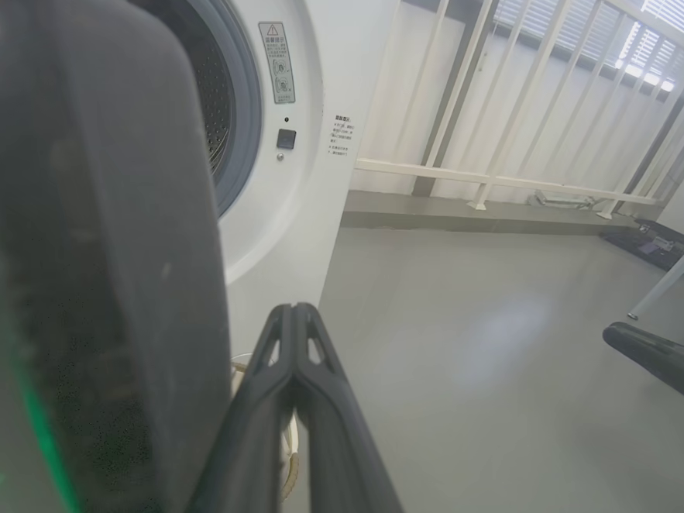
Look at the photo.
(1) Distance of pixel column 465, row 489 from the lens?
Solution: 0.627m
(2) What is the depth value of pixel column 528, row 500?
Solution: 0.637m
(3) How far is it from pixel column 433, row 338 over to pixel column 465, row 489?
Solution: 0.383m
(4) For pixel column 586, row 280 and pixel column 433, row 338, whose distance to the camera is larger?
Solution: Pixel column 586, row 280
